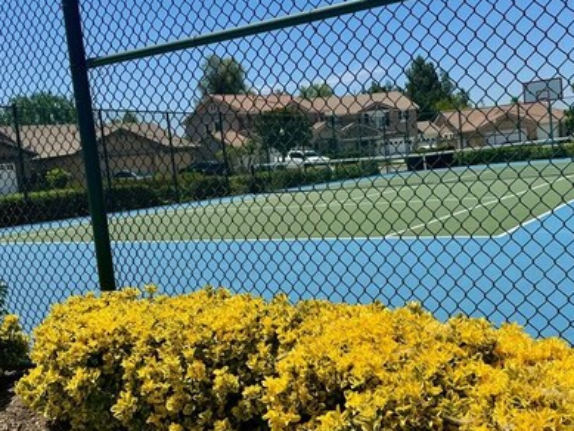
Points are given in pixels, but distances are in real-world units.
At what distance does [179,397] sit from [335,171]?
318 centimetres

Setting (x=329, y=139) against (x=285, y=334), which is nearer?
(x=285, y=334)

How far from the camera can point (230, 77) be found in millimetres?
3698

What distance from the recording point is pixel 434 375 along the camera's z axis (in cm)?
210

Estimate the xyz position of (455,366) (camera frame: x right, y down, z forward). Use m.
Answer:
(0.60, 0.54, 2.22)

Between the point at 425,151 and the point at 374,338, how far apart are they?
4.45 feet

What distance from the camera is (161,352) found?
279cm

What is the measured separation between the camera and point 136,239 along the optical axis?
4.87 m

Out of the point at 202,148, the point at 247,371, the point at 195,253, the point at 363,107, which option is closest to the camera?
the point at 247,371

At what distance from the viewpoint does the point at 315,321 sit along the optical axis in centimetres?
273

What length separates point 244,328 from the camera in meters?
2.74

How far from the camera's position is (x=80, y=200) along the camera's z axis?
1215 centimetres

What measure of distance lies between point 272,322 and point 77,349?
969mm

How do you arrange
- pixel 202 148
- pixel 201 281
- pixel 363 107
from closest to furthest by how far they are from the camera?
pixel 363 107 < pixel 202 148 < pixel 201 281

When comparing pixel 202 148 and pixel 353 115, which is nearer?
pixel 353 115

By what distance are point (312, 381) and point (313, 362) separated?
7cm

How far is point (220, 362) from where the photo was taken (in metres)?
2.68

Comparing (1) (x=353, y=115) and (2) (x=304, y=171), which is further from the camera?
(2) (x=304, y=171)

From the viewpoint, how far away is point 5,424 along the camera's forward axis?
11.3 ft

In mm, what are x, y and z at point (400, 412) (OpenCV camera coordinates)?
(353, 610, 1942)

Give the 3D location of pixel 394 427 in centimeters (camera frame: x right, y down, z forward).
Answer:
(33, 65, 193)

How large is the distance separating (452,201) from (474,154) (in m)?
17.4

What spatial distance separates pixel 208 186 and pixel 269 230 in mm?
10356
